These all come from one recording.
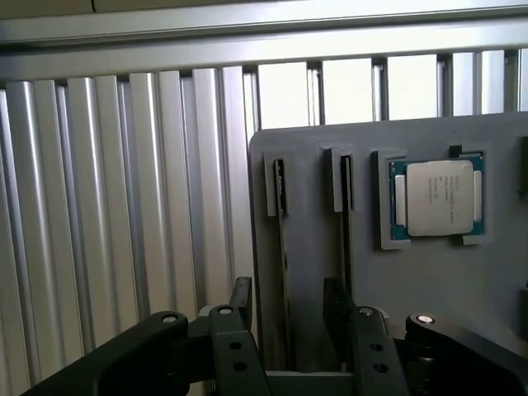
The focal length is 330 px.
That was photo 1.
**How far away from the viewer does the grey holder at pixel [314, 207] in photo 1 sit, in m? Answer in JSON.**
{"answer_m": 0.200}

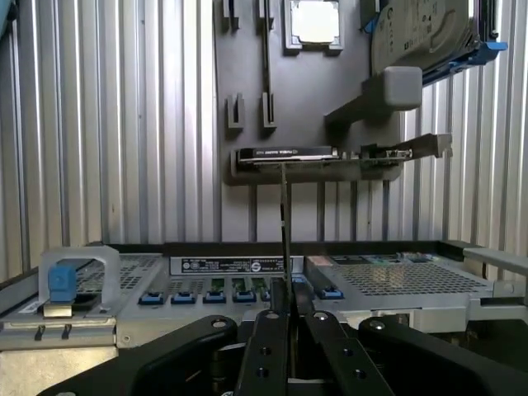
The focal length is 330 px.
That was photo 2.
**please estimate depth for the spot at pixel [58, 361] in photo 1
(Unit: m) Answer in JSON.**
{"answer_m": 0.218}

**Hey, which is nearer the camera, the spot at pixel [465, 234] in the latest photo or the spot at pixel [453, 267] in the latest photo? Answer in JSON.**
{"answer": "spot at pixel [453, 267] in the latest photo"}

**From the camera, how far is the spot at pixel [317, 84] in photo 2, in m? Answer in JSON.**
{"answer_m": 0.359}

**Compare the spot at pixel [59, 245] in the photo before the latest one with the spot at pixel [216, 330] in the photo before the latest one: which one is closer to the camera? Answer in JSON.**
{"answer": "spot at pixel [216, 330] in the photo before the latest one"}

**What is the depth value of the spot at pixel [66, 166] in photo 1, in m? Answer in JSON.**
{"answer_m": 0.209}

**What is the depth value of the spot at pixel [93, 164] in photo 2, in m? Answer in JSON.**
{"answer_m": 0.340}

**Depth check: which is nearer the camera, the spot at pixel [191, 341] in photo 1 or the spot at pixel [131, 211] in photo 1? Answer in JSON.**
{"answer": "spot at pixel [191, 341] in photo 1"}

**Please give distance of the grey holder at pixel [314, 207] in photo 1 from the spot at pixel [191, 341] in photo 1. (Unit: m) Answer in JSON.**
{"answer_m": 0.123}

